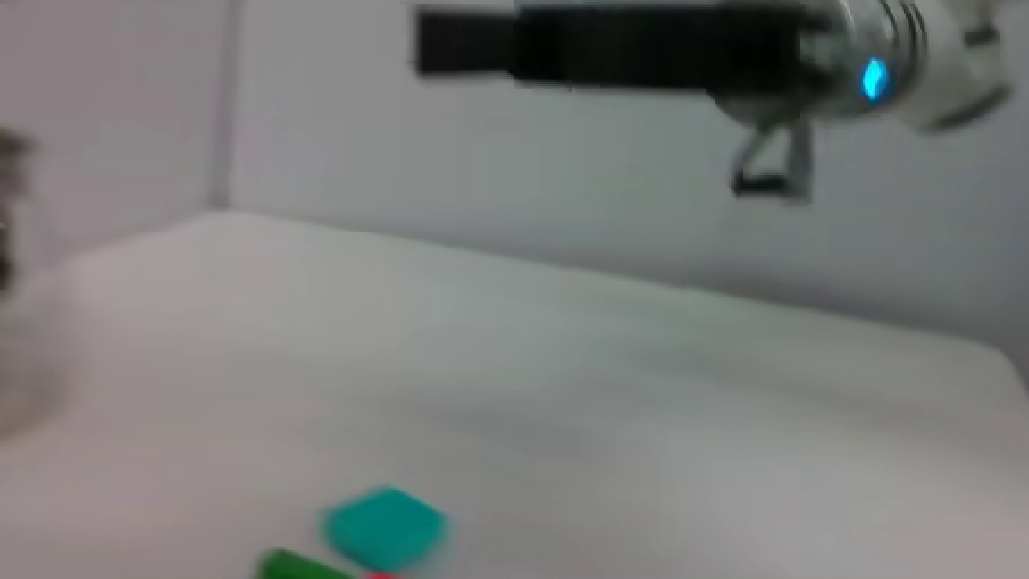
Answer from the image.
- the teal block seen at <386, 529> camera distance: 0.389 meters
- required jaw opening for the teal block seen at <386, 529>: 0.038 meters
